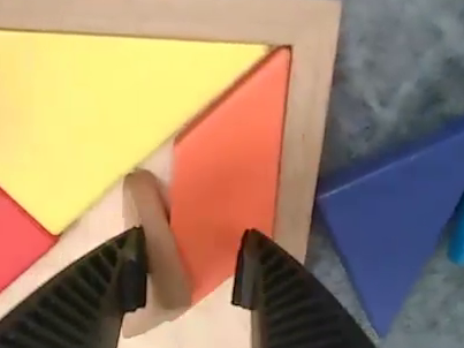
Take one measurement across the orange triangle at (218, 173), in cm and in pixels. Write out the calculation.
True size: about 2.6 cm
Edge pixels: (172, 169), (276, 180)
Size in the image = sqrt((276 - 172)^2 + (180 - 169)^2) = 105 px
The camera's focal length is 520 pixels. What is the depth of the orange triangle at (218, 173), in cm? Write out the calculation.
Depth = focal length * true size / size in the image = 520 * 2.6 / 105 = 12.9 cm
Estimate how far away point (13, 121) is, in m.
0.125
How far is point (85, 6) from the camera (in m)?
0.117
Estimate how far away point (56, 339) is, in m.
0.089
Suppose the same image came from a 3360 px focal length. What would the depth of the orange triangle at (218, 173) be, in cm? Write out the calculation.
Depth = focal length * true size / size in the image = 3360 * 2.6 / 105 = 83.2 cm
